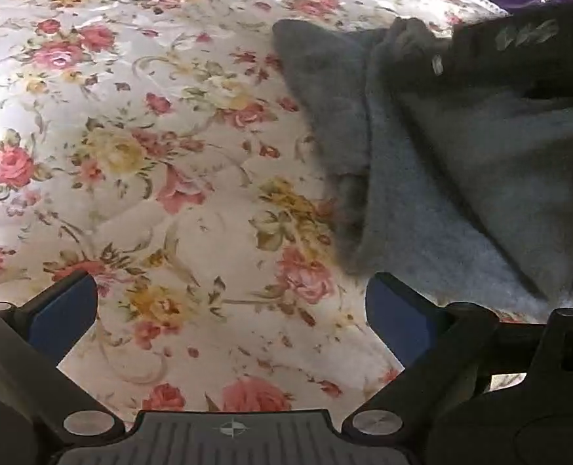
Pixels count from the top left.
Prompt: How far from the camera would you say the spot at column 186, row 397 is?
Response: 0.147 m

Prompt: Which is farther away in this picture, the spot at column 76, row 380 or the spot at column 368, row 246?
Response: the spot at column 368, row 246

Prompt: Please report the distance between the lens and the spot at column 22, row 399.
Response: 0.065 m

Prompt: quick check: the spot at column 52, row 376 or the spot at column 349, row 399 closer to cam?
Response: the spot at column 52, row 376

